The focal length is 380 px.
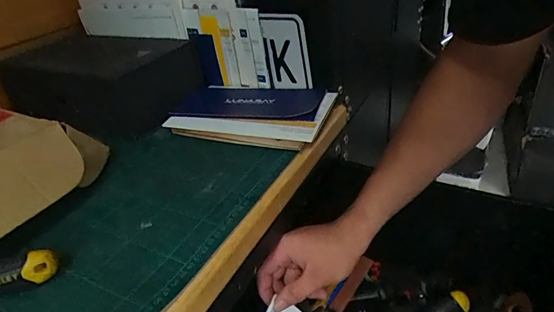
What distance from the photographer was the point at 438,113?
1.352 ft

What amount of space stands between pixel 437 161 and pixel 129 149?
372 mm

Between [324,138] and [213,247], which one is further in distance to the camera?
[324,138]

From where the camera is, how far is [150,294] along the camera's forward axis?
0.304m

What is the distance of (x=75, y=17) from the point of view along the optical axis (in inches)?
26.00

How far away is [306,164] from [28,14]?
0.589 m

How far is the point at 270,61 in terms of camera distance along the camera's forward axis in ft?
1.859

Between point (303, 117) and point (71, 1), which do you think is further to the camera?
point (71, 1)

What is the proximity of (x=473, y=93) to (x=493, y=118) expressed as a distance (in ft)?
0.132

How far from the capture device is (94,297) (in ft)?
1.002

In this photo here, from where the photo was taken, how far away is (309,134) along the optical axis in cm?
46.4

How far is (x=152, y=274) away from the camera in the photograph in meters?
0.324

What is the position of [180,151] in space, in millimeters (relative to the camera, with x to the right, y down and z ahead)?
(-121, -6, 480)

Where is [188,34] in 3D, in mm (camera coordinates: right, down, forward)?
(-137, -186, 585)

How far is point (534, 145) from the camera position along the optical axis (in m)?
1.396

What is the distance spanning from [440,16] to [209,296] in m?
1.207

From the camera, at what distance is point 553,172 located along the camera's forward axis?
1401mm

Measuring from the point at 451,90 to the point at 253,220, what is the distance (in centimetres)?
25.1

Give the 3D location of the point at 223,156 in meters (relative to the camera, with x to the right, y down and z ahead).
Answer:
(-0.066, 0.001, 0.468)

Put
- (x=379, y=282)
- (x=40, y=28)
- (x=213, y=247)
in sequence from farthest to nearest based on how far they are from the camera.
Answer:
1. (x=40, y=28)
2. (x=379, y=282)
3. (x=213, y=247)

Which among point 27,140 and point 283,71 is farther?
point 283,71

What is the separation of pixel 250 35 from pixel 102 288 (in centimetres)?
38.3

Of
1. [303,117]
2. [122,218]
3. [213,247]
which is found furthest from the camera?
[303,117]
